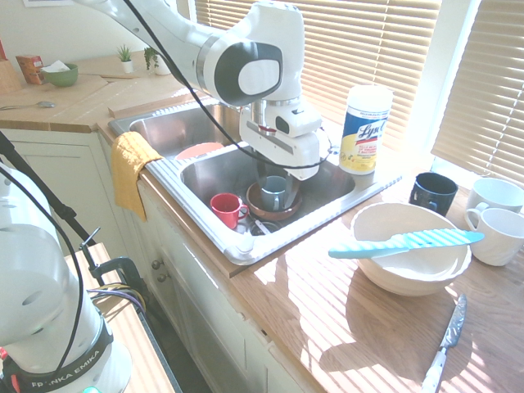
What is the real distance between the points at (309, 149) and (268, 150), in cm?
10.1
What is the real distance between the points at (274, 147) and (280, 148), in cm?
1.7
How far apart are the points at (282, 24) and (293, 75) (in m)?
0.07
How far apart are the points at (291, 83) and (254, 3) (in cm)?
12.1
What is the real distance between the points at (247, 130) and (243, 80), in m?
0.21
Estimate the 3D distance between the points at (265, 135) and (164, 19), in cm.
24.3
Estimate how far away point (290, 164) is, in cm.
55.1
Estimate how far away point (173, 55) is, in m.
0.48
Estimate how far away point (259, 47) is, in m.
0.42
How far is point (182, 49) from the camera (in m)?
0.47
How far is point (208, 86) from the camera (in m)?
0.44
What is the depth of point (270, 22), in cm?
43.4
